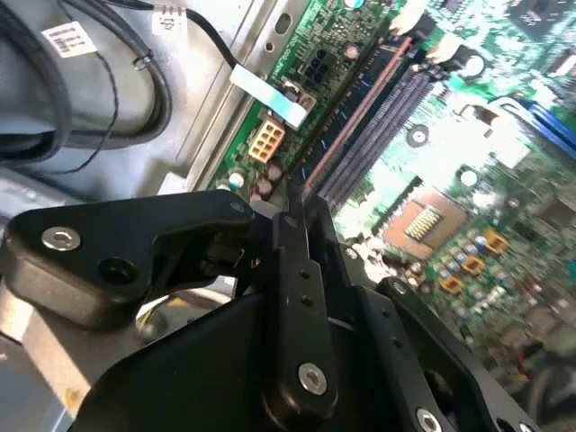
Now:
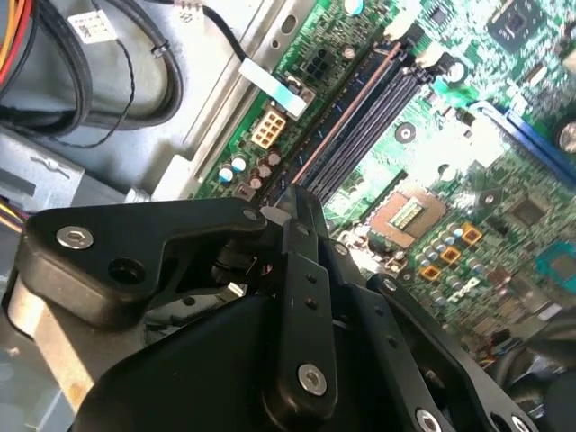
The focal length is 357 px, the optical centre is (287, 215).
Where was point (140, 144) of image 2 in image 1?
[131, 163]
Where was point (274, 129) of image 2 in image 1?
[272, 140]
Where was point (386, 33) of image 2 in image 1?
[392, 27]
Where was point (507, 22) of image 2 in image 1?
[530, 6]
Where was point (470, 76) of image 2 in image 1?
[489, 70]
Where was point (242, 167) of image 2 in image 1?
[240, 183]
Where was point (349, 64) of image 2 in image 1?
[352, 64]
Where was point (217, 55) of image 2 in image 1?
[206, 62]
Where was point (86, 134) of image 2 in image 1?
[69, 157]
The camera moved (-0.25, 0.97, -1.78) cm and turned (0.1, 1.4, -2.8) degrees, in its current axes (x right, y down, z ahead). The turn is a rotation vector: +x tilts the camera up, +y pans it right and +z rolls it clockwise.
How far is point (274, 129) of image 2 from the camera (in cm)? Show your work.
Match in image 1: (272, 140)
Lens distortion: small
With the camera's turn undone = (272, 140) rotated by (-0.1, -1.4, 2.8) degrees = (267, 140)
Parallax in y = 140 − 129 = 11 px
Pixels from centre = 140 − 215 = -75 px
Depth = (focal length × move down − pixels from centre × move ahead) ÷ parallax = (357 × 0.97 − (-75) × (-1.78)) ÷ 11 = (346.29 − 133.5) ÷ 11 = 212.79 ÷ 11 = 19.3 cm
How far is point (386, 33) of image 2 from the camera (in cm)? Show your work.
Match in image 1: (392, 27)
Lens distortion: small
With the camera's turn undone = (392, 27) rotated by (-0.1, -1.4, 2.8) degrees = (391, 34)
Parallax in x = 391 − 386 = 5 px, too small to triangulate
Depth ≈ 16.2 cm
